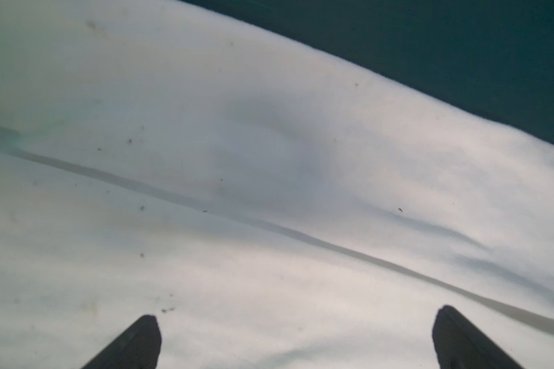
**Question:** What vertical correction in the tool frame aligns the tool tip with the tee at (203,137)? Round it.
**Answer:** up 0.03 metres

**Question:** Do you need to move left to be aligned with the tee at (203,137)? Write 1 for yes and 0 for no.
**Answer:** 1

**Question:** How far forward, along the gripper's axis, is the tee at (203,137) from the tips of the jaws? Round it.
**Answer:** 0.08 metres

